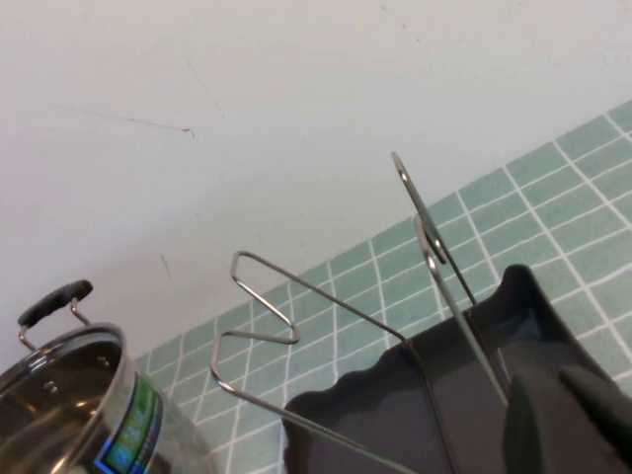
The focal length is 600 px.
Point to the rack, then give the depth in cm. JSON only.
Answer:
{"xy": [421, 363], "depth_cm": 41.5}

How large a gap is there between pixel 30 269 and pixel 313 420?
37.6cm

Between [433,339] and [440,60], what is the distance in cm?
27.2

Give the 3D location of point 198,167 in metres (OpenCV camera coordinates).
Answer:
(-0.113, -0.082, 0.592)

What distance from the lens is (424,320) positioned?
449 millimetres

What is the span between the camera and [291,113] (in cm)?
57.1

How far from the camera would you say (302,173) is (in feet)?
1.981

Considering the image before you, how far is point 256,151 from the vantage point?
1.931 feet

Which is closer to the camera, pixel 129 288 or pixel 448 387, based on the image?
pixel 448 387

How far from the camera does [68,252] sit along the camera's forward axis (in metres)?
0.629

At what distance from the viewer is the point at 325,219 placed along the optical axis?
0.634m

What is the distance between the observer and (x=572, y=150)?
0.507 m

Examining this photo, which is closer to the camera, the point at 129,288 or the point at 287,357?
the point at 287,357

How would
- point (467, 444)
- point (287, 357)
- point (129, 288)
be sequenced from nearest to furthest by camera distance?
point (467, 444) → point (287, 357) → point (129, 288)

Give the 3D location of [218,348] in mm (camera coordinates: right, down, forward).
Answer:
(-89, 92, 560)

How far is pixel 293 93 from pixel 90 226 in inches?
9.81

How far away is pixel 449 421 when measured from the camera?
0.369m

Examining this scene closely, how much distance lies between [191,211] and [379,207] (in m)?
0.196
